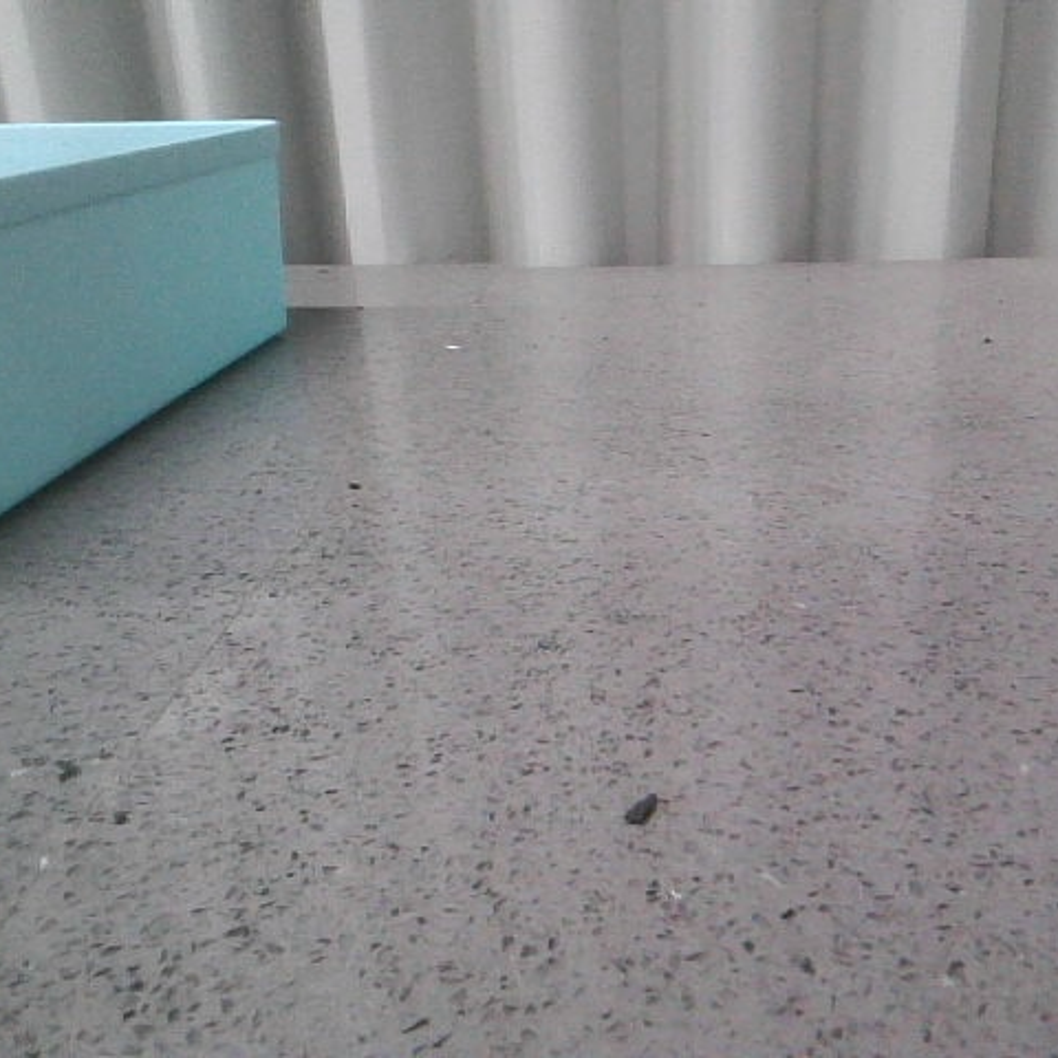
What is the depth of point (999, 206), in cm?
78.5
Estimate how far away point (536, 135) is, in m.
0.692
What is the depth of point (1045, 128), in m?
0.741
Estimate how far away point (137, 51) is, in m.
0.762
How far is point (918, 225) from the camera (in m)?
0.710
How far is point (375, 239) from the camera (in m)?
0.723
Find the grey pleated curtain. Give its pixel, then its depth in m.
(411, 131), 0.716 m
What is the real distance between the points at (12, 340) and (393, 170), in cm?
40.9
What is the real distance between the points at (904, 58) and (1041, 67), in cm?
11.5
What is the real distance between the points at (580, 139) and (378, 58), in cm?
13.6
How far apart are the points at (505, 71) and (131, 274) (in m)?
0.373
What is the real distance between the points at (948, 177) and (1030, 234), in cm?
10.4
